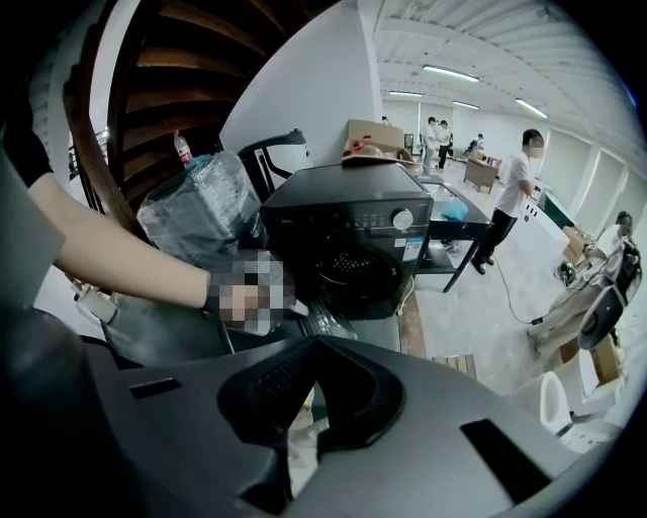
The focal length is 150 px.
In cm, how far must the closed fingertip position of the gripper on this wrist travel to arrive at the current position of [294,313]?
24.8

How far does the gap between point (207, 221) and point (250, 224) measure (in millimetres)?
256

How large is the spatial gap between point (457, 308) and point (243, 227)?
1888 millimetres

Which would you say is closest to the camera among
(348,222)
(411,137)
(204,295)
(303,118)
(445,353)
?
(204,295)

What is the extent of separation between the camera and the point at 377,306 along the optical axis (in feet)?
2.777

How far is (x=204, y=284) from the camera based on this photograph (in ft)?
0.650

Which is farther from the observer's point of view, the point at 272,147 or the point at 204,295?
the point at 272,147

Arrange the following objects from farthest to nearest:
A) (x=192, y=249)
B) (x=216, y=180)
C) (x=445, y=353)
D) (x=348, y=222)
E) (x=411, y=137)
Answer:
(x=411, y=137) → (x=445, y=353) → (x=192, y=249) → (x=216, y=180) → (x=348, y=222)

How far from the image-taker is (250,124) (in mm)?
1243

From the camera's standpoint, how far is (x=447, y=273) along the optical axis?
1.090m

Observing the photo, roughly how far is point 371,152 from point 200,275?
121.2 centimetres

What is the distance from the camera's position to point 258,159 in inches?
42.27

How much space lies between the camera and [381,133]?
116.9 cm

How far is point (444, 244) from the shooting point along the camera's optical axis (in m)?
1.628

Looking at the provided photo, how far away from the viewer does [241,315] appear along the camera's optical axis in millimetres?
253

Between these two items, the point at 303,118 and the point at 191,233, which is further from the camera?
the point at 303,118

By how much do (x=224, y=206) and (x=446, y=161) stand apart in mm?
6048

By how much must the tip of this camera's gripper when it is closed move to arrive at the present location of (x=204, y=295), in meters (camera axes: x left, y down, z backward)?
(0.169, 0.001, -0.093)

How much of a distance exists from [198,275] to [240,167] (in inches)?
33.37

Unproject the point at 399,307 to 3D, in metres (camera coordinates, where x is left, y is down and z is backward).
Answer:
(-0.582, 0.339, -1.012)

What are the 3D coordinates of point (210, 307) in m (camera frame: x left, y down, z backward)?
(0.177, 0.076, -0.213)

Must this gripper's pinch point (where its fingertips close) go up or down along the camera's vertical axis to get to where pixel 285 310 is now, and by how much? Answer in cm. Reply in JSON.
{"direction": "down", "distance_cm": 5.4}

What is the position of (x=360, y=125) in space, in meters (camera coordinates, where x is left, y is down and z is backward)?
(-0.400, -1.325, -1.192)

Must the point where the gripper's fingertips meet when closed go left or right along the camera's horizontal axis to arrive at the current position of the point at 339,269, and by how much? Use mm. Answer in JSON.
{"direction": "right", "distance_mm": 107}

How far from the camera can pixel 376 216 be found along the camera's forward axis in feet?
1.457

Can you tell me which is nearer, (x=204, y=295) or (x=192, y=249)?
(x=204, y=295)

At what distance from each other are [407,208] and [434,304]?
1.272 metres
